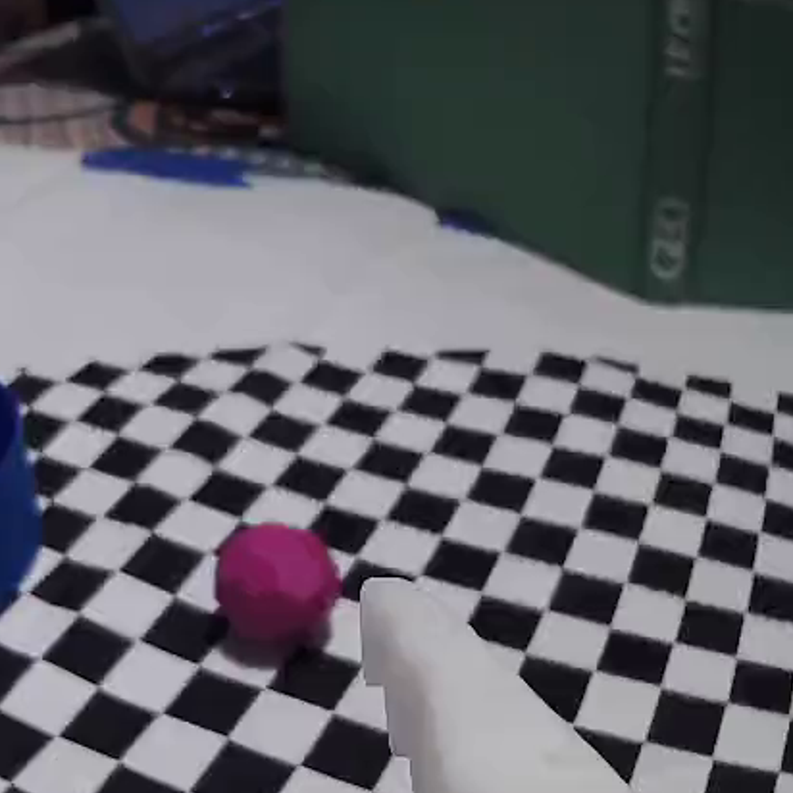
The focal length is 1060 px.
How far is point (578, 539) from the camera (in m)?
0.32
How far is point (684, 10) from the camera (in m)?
0.37
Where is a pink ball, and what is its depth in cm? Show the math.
Location: (280, 586)
Opposite edges: (216, 583), (339, 583)
Size in the image = 339 - 216 = 123 px
Physical size ~ 3.3 cm
Distance from the camera = focal length * physical size / size in the image = 1060 * 3.3 / 123 = 28.4 cm
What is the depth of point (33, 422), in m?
0.38
